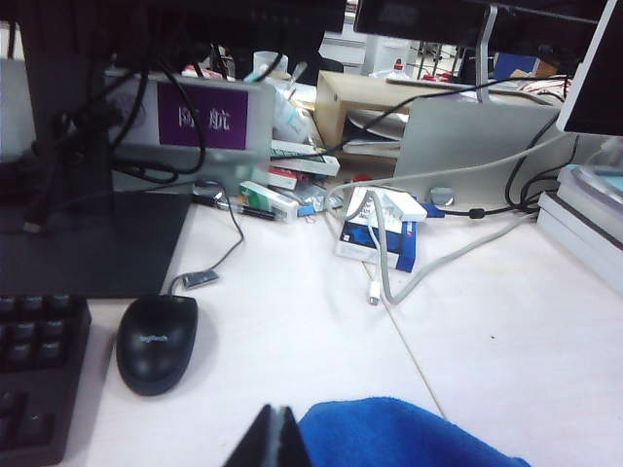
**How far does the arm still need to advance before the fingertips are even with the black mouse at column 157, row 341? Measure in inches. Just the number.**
7.8

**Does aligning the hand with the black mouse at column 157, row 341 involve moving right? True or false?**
False

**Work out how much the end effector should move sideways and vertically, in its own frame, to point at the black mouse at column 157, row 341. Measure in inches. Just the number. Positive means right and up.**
-4.8, -6.4

